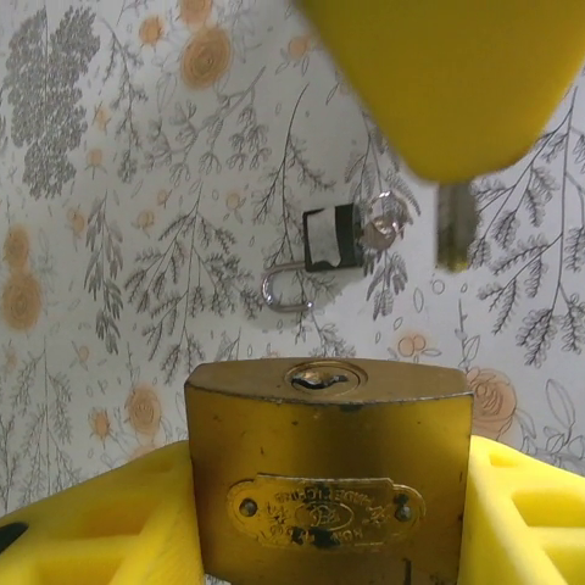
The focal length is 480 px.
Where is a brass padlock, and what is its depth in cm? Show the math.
Pixel: (329, 462)
Endpoints: (194, 471), (466, 471)
Apparent size = 466 - 194 = 272 px
Physical size ≈ 4.6 cm
Distance = focal length × physical size / apparent size = 480 × 4.6 / 272 = 8.1 cm
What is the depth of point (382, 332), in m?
0.233
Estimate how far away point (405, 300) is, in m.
0.230
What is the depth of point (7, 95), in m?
0.376
